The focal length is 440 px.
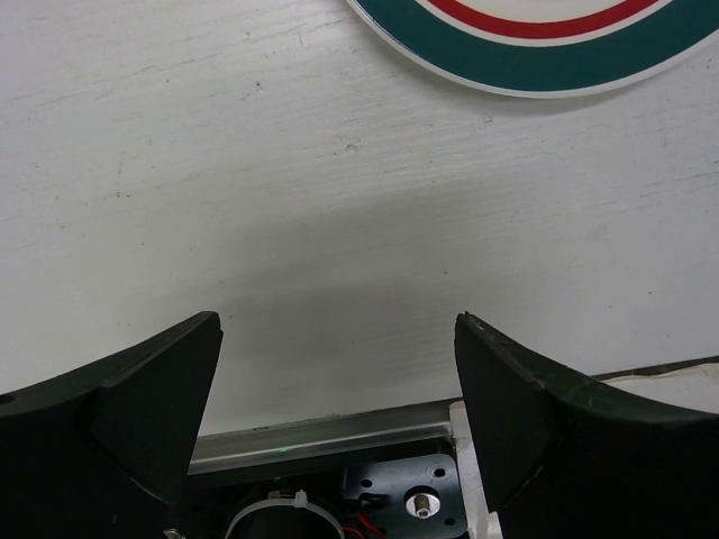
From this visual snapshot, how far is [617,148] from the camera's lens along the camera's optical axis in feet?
0.565

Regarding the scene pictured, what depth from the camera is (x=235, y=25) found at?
15.9 cm

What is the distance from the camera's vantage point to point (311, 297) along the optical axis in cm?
20.3

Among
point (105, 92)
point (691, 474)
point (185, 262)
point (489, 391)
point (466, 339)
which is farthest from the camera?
point (185, 262)

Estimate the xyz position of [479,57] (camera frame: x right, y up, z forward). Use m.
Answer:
(0.044, 0.074, 0.149)

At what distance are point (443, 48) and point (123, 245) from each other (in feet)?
0.508

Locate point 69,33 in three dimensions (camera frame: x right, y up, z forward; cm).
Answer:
(-10.4, 8.9, 16.1)

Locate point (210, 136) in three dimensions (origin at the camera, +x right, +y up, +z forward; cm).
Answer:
(-5.6, 5.5, 17.5)

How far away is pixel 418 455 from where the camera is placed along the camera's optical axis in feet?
0.776

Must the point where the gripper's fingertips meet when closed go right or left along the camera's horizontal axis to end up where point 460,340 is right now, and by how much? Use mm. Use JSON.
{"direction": "right", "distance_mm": 41}

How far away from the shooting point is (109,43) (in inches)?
6.39

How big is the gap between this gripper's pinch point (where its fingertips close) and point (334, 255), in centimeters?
5.2

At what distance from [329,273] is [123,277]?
0.096m

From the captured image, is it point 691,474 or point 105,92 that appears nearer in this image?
point 691,474

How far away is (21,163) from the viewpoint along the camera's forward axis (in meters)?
0.182

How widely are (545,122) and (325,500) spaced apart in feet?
0.710

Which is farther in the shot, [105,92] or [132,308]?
[132,308]

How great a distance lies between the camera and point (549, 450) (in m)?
0.079

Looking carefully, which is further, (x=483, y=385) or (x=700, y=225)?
(x=700, y=225)

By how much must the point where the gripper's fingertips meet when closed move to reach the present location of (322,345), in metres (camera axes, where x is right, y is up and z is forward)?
(-0.008, -0.018, 0.064)

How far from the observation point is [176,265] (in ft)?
0.652

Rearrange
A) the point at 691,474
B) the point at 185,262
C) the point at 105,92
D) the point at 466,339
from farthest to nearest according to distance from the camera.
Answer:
the point at 185,262
the point at 105,92
the point at 466,339
the point at 691,474

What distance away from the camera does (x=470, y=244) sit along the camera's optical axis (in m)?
0.190

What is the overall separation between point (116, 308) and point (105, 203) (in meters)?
0.051

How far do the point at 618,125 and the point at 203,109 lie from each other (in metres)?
0.161

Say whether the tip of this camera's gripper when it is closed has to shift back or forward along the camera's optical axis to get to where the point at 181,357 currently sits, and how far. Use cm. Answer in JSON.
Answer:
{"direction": "back", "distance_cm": 3.4}

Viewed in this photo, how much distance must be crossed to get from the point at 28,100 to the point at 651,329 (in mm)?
286
